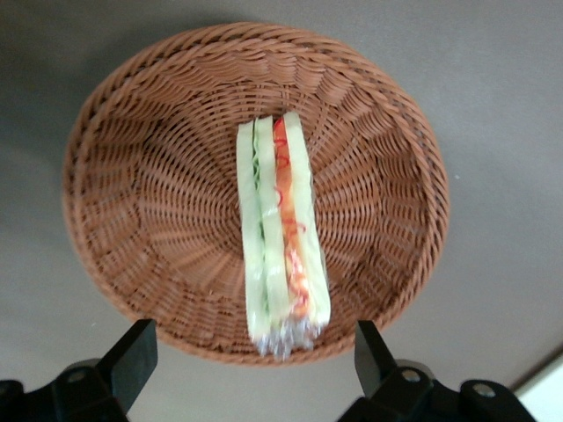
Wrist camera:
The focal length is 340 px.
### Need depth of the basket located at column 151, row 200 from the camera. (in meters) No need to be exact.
approx. 0.30 m

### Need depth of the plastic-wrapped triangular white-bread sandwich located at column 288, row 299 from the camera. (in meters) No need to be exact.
approx. 0.20 m

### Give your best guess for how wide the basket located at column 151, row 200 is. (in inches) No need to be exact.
approx. 11 in

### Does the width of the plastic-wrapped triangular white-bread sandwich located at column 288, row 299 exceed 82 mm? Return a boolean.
false

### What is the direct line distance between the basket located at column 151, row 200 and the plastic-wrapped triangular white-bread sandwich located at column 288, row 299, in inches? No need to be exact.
approx. 6 in

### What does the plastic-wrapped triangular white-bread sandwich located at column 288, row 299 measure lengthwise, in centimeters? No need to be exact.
approx. 16 cm

